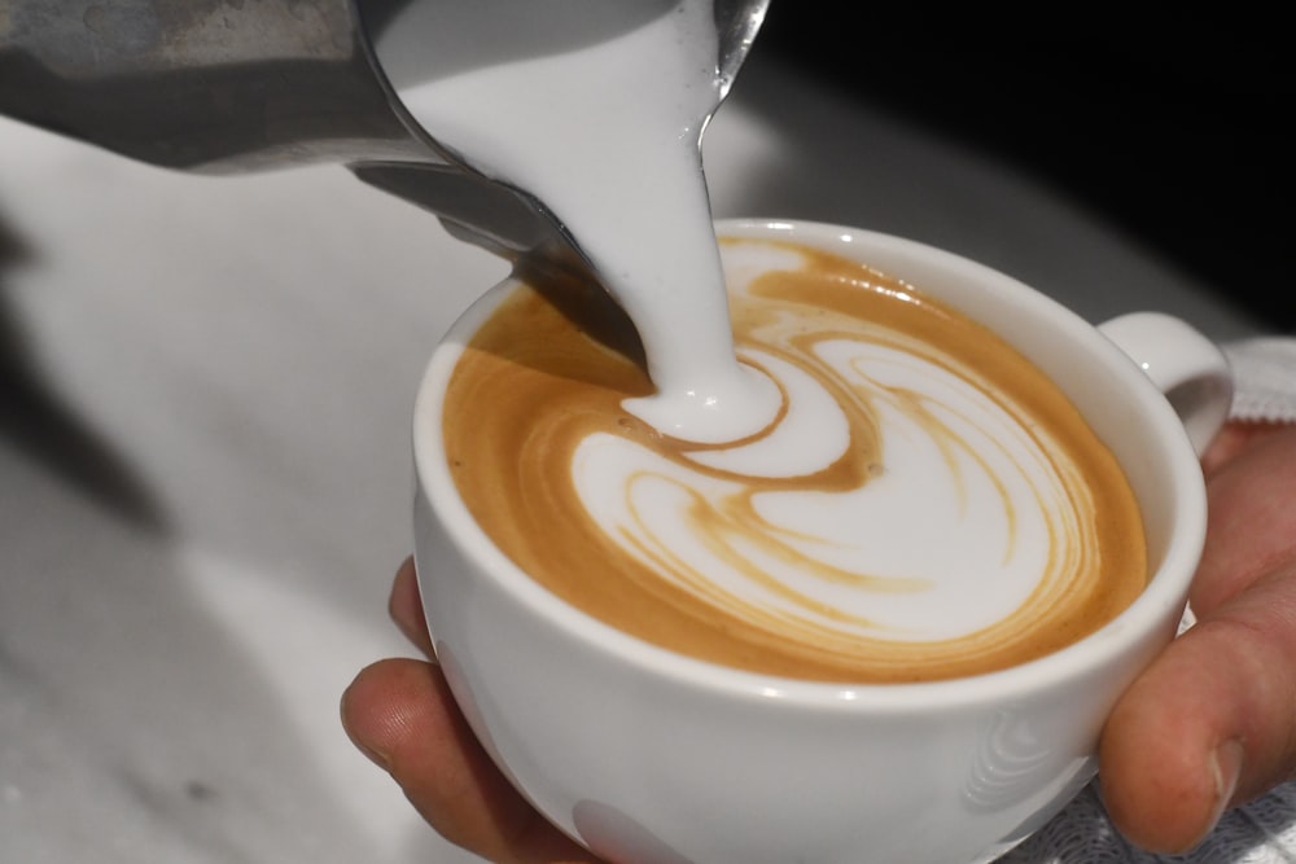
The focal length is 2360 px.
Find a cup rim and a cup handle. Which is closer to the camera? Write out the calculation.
Cup rim: at (809, 691), depth: about 25.7 cm
Cup handle: at (1178, 369), depth: about 33.3 cm
Depths: 25.7 < 33.3
Closer to the camera: cup rim
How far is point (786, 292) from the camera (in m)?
0.35
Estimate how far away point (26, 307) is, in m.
0.43
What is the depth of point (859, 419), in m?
0.32
